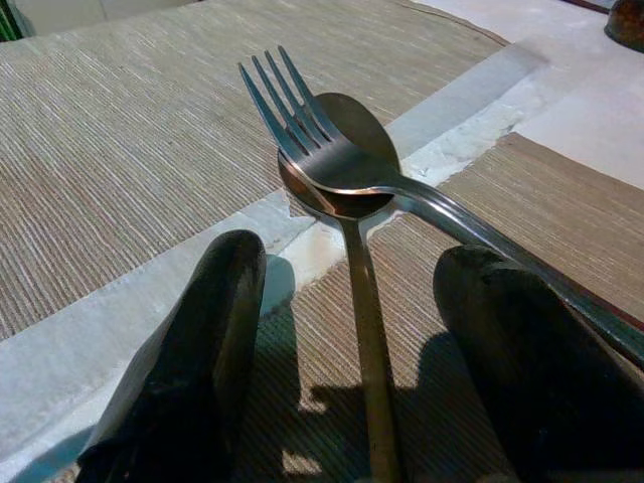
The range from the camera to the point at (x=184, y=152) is 0.138 m.
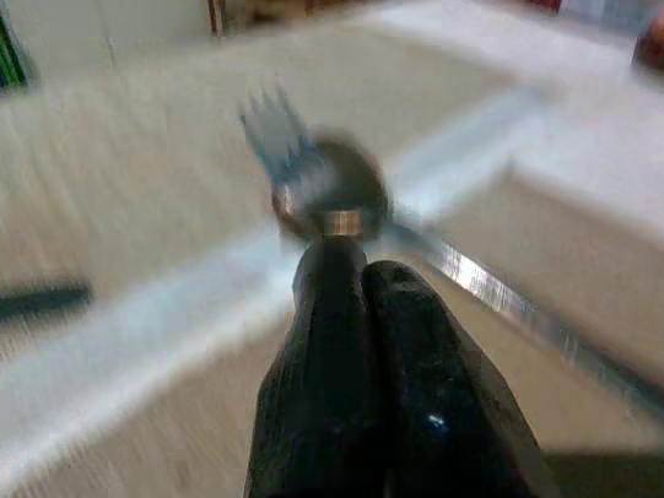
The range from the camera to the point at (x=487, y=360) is 0.077 m.
